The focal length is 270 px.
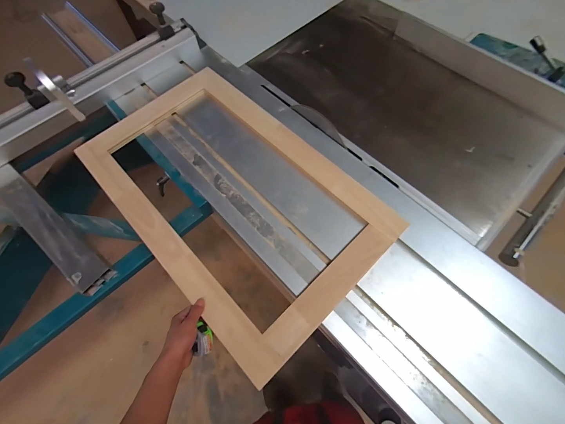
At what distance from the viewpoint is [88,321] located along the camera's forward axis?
4.159 feet

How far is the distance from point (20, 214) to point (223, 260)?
0.889 metres

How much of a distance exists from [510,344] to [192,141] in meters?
0.919

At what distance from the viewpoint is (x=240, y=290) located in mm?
1420

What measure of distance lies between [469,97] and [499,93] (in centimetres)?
8.1

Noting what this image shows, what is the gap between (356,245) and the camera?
2.059 ft

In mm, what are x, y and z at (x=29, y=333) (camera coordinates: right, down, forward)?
(-598, 286, 633)

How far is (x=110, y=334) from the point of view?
1319mm

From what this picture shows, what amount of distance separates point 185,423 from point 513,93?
1.740 m

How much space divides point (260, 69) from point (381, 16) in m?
0.509

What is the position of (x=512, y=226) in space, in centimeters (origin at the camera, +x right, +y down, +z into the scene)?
(62.1, 4.0, 72.4)

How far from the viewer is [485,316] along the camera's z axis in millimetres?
585

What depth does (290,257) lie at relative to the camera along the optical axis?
652mm

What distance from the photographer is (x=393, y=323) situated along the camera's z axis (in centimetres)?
58.6

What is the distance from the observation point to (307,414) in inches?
27.77

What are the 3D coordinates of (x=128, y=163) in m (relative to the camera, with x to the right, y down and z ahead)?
(-0.582, -0.185, 1.016)

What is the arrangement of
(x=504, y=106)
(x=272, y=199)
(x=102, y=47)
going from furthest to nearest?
(x=102, y=47) > (x=504, y=106) > (x=272, y=199)

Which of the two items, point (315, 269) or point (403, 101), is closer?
point (315, 269)

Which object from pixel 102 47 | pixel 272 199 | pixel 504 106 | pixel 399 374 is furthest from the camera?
pixel 102 47

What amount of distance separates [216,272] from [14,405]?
38.98 inches

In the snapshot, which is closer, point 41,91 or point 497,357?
point 497,357

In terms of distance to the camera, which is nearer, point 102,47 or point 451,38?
point 451,38

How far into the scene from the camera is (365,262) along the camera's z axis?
612mm
